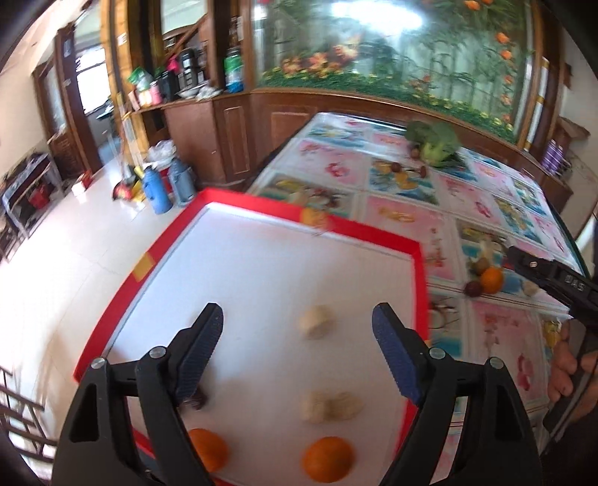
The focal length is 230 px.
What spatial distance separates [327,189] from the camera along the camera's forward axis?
0.331 m

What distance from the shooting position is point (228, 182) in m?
1.521

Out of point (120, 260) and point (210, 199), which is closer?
point (210, 199)

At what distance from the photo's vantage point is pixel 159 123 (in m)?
1.491

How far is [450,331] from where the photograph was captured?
18.1 cm

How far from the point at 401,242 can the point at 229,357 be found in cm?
20.1

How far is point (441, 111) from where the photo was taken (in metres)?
0.959

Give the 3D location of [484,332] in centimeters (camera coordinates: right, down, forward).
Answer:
(20.2, 9.2, 17.4)

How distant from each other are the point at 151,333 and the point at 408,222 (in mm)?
328

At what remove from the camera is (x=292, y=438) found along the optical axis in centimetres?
12.0

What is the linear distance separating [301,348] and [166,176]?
163.8 centimetres

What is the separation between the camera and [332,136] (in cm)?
47.8

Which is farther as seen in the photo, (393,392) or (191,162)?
(191,162)

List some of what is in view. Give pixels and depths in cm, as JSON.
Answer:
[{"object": "tray", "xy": [239, 197], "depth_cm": 26.0}]

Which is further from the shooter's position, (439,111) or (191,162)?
(191,162)

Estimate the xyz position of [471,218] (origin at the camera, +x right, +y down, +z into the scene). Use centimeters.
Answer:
(28.9, -4.6, 30.0)

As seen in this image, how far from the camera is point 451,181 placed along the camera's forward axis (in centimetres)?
37.7

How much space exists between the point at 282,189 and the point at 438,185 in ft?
0.958
